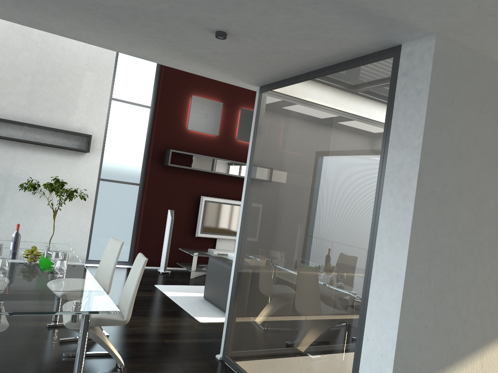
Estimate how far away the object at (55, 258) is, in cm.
393.2
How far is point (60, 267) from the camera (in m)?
3.536
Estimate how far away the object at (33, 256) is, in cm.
389.0
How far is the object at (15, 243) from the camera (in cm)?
399.3
